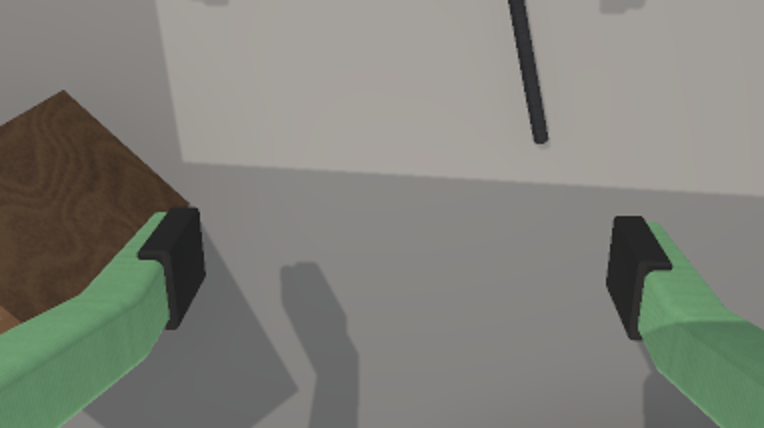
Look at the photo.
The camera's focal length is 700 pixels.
distance left right from fingers to the surface at [267, 51] (mm)?
Answer: 34 millimetres to the left
Guess how far the surface at [267, 51] is from the lens. Report lengths in mm.
Answer: ~167 millimetres
